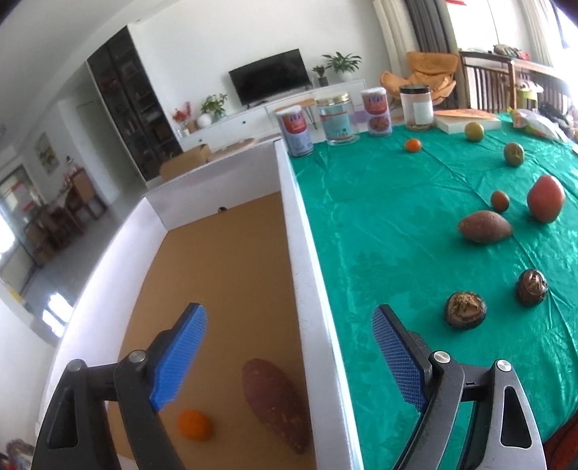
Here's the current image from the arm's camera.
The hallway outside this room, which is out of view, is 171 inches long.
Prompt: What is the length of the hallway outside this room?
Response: The hallway is 171 inches long.

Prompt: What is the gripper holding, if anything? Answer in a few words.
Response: Nothing, it is empty.

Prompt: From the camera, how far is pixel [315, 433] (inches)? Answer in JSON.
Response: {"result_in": 3.1}

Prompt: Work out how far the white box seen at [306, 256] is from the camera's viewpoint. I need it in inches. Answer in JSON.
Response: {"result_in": 6.5}

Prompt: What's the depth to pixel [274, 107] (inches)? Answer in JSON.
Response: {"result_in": 106.4}

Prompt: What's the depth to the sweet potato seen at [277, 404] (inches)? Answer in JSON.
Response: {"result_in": 5.9}

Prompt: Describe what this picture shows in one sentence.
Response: A gripper with blue pads is poised over a green-covered table with an open white box, scattered fruit and vegetables, and a row of containers, in a bright room with a television.

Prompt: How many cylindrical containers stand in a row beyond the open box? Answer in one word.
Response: Four

